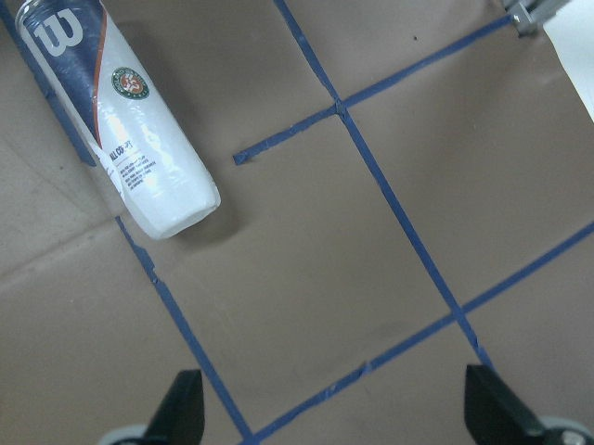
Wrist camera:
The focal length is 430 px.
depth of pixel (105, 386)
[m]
Maybe 0.397m.
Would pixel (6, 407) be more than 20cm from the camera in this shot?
yes
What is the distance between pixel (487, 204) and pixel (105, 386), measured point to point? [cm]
They're about 41.4cm apart.
